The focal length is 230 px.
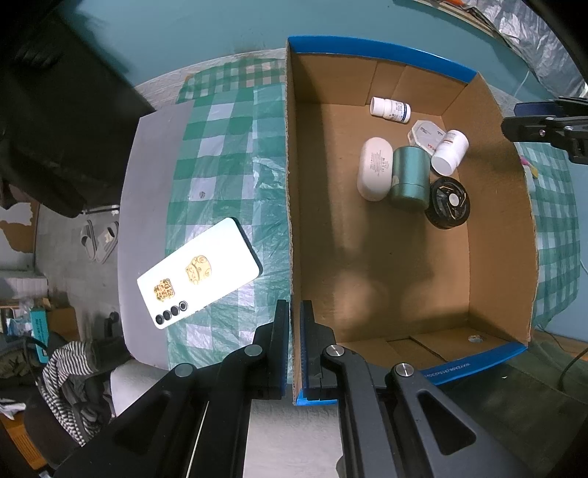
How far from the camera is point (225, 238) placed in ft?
0.803

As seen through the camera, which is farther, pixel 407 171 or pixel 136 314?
pixel 136 314

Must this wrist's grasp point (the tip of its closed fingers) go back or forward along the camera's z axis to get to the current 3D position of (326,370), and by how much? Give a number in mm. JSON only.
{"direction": "back", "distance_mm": 57}

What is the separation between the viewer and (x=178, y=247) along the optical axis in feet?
0.824

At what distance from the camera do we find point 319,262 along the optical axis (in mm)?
238

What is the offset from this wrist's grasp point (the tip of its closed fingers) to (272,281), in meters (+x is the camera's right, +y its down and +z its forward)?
(-0.022, 0.002, 0.110)

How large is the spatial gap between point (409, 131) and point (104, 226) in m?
1.561

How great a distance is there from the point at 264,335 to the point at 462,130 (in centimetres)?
31.9

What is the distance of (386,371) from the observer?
0.232ft

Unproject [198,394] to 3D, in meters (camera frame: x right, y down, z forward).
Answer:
(-0.033, 0.052, 0.062)

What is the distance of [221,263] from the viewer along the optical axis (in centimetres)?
24.3

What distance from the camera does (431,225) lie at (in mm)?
232

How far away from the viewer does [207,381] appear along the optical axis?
0.219ft

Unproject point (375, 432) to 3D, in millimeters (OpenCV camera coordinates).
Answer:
(22, 48, 41)

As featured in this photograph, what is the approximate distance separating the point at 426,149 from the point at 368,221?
0.121 m

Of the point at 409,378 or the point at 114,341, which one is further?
the point at 114,341

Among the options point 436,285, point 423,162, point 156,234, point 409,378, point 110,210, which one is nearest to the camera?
point 409,378

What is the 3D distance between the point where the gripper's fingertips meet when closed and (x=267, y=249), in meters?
0.121

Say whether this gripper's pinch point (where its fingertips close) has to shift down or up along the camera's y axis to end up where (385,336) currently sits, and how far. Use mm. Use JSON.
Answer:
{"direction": "down", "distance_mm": 67}

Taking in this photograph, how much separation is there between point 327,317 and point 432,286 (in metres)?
0.131

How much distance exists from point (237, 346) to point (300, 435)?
470 millimetres

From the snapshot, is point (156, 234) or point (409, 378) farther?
point (156, 234)

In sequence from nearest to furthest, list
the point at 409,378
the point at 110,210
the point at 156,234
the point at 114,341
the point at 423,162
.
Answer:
the point at 409,378 → the point at 423,162 → the point at 156,234 → the point at 114,341 → the point at 110,210

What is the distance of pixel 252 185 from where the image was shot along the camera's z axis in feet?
0.825

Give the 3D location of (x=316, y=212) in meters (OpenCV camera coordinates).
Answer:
(0.026, -0.038, 0.242)

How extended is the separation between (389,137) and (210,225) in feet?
0.815

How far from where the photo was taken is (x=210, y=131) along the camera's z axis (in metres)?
0.262
